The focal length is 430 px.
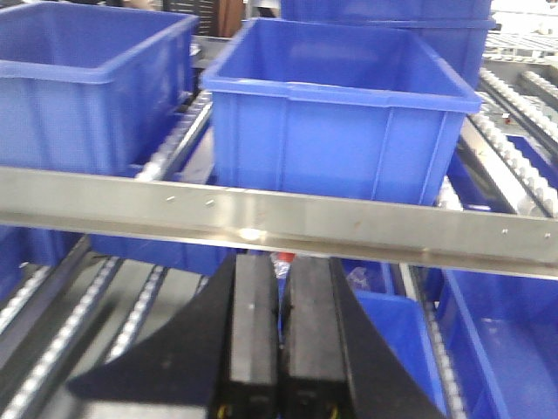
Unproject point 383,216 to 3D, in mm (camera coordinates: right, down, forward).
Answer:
(159, 37, 598)

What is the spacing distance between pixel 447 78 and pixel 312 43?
0.399 m

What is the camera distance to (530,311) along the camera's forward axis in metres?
1.204

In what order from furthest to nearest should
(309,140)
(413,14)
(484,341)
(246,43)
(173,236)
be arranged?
(484,341) → (413,14) → (246,43) → (173,236) → (309,140)

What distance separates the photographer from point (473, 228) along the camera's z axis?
0.597 meters

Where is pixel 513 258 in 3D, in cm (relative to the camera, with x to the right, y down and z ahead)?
(35.1, 9.8, 62.0)

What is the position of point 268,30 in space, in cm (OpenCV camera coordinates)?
(0.1, -35.9, 97.1)

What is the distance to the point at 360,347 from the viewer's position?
82 millimetres

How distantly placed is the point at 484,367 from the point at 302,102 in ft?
2.132

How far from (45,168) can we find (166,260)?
0.540 m

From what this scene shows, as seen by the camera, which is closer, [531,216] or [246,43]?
[531,216]

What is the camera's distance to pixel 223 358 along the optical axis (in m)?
0.076

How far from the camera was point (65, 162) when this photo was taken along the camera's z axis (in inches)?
24.59

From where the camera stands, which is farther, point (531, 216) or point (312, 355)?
point (531, 216)

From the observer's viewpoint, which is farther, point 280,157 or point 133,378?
point 280,157

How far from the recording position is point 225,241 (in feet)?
2.019

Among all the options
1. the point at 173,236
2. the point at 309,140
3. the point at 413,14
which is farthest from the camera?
the point at 413,14

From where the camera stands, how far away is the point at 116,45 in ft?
3.371

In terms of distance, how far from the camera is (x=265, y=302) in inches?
3.90

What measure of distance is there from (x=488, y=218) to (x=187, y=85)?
716 mm

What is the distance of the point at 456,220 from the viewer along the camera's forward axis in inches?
23.18

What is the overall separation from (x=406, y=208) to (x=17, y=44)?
0.827m

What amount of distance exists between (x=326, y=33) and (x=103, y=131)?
57.5 centimetres
